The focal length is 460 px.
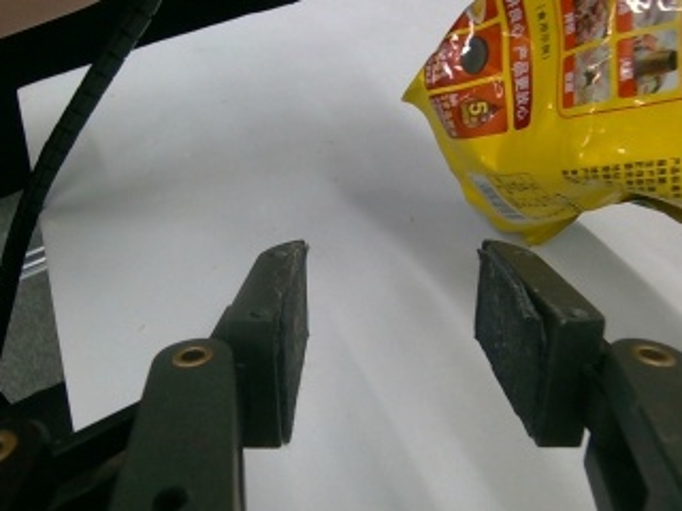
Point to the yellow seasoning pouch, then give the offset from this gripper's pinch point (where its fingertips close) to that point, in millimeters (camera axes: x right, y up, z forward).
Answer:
(642, 105), offset (65, 45, 4)

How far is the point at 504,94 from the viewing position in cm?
14.3

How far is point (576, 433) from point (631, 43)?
0.100 meters

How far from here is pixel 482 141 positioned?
0.496ft

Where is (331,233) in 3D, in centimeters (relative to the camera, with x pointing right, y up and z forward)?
(-0.4, 1.1, 22.6)

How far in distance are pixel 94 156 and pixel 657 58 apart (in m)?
0.285

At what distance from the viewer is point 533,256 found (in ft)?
0.307

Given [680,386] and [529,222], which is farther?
[529,222]

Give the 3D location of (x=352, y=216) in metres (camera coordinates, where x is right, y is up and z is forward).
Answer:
(0.006, 0.020, 0.231)

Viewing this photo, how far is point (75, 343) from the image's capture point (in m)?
0.205

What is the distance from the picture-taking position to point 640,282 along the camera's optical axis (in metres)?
0.190

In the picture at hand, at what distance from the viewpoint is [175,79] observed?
32.4cm

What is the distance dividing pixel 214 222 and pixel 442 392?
0.460 feet

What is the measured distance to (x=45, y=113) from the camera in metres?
0.315

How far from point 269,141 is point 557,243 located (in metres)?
0.167

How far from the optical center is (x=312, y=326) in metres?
0.195

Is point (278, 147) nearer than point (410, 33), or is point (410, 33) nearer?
point (278, 147)
